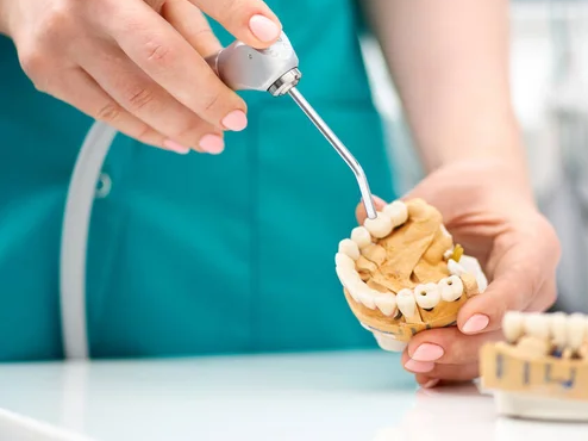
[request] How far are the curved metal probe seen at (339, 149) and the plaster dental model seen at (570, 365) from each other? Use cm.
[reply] 17.1
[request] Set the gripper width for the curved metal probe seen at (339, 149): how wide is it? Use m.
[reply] 0.004
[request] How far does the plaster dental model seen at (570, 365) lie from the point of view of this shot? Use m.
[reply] 0.582
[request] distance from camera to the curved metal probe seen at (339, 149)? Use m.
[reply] 0.701
